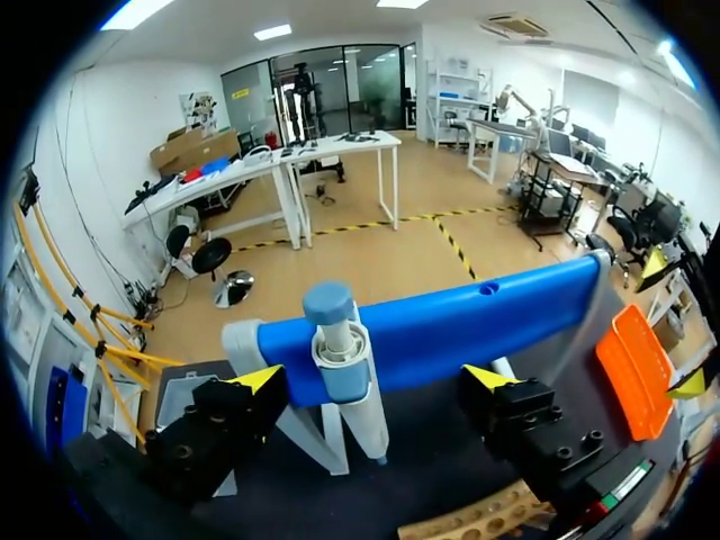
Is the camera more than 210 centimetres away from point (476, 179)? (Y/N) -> Y
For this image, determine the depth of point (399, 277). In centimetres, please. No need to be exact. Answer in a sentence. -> Along the camera's viewing axis, point (399, 277) is 157 centimetres out.
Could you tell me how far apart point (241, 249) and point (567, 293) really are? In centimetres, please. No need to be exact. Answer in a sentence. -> The distance separating point (241, 249) and point (567, 293) is roughly 227 centimetres.
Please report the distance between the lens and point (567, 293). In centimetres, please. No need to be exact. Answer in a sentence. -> The distance between the lens and point (567, 293) is 14 centimetres.
